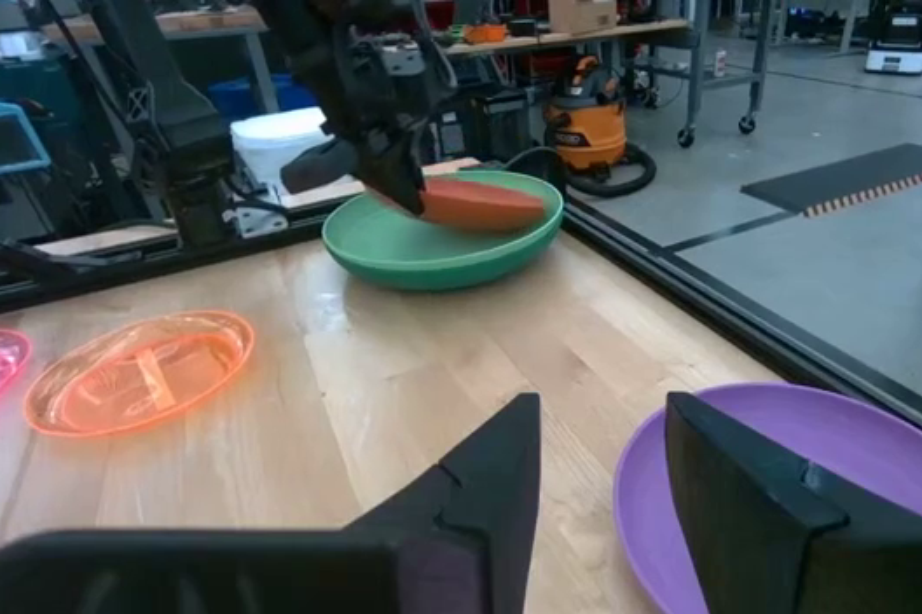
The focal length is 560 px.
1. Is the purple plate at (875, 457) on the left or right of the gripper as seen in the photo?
Right.
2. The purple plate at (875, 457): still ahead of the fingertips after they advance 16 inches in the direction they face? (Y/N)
N.
